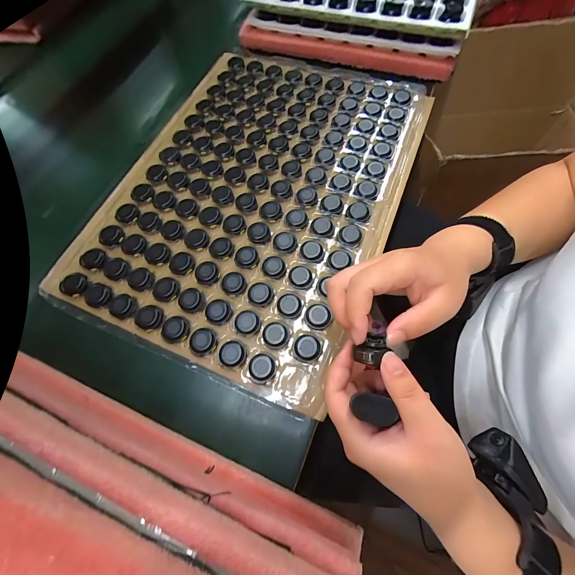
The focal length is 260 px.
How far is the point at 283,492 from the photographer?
0.773 feet

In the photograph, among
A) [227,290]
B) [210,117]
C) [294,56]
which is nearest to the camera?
[227,290]

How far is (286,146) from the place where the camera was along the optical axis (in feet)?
1.257

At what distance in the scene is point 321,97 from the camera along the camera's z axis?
42.0 cm

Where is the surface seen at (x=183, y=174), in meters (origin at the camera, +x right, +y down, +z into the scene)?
(-0.148, -0.160, 0.372)

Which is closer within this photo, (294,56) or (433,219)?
(294,56)

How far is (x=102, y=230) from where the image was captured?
0.346 metres

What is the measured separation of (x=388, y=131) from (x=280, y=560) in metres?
0.475

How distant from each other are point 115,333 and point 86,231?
0.487 ft

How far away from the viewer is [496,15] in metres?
0.922

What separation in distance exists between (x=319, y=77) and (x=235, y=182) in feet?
0.805

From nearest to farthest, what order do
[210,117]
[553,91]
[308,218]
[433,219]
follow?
[308,218] → [210,117] → [433,219] → [553,91]

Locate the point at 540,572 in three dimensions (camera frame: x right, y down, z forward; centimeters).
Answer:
(16.3, 18.4, 16.9)

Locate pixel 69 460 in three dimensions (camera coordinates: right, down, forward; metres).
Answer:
(-0.120, 0.095, 0.144)

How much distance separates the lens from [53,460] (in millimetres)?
143

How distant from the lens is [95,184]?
1.205 metres

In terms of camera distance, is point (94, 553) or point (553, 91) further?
point (553, 91)

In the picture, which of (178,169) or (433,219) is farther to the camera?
(433,219)

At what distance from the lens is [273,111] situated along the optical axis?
0.414m

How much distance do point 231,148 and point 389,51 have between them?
0.305 m

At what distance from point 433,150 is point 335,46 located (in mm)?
252

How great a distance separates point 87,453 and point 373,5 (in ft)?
2.021

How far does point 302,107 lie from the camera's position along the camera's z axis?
41.6cm
